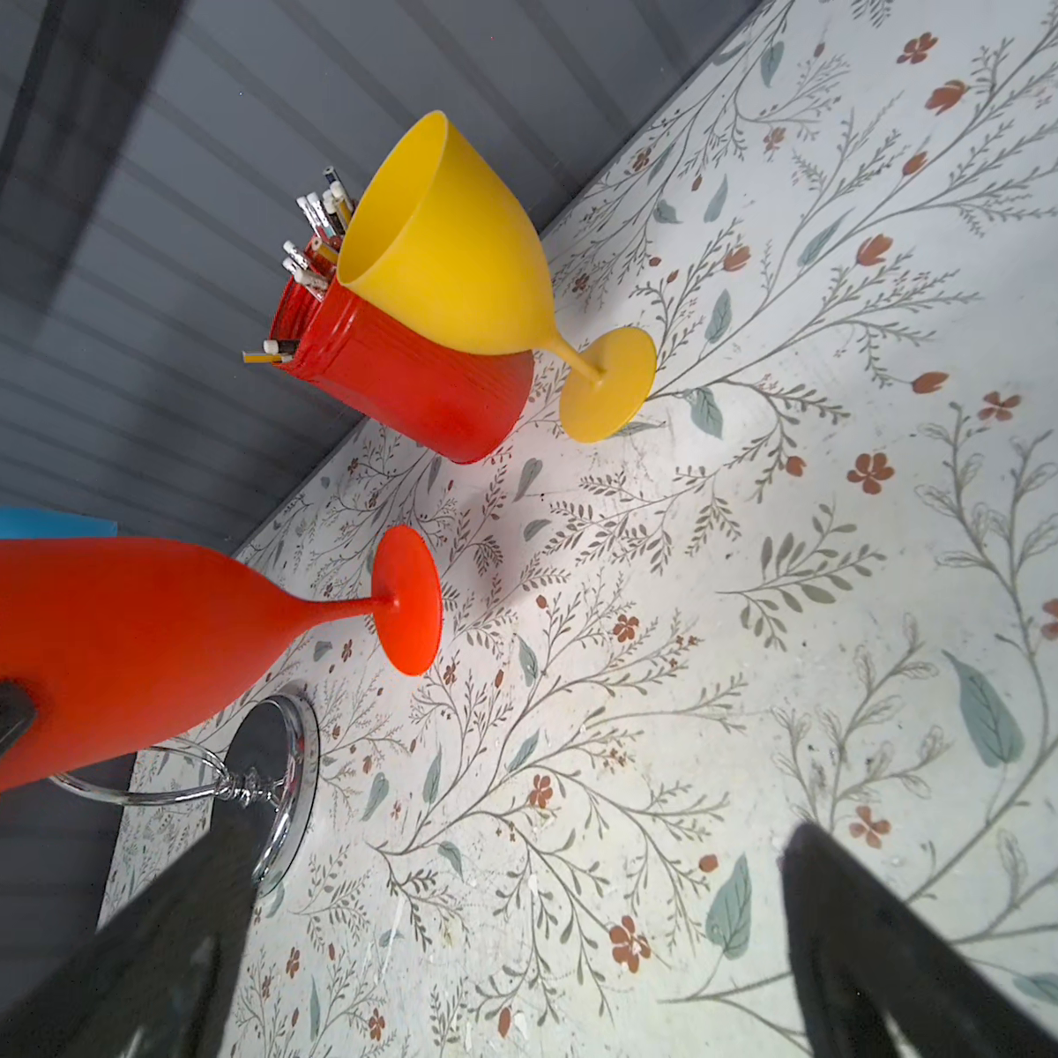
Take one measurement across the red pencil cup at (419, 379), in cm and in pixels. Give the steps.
Physical size: about 17.9 cm
Opposite edges: (272, 325), (518, 416)
Apparent size = sqrt((518 - 272)^2 + (416 - 325)^2) = 262 px
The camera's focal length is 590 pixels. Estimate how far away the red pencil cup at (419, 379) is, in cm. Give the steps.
Depth = focal length * physical size / apparent size = 590 * 17.9 / 262 = 40.3 cm
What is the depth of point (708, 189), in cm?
37.0
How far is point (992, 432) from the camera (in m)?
0.216
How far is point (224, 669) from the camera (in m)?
0.238
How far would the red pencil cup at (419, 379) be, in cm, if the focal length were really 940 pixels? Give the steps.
Depth = focal length * physical size / apparent size = 940 * 17.9 / 262 = 64.2 cm
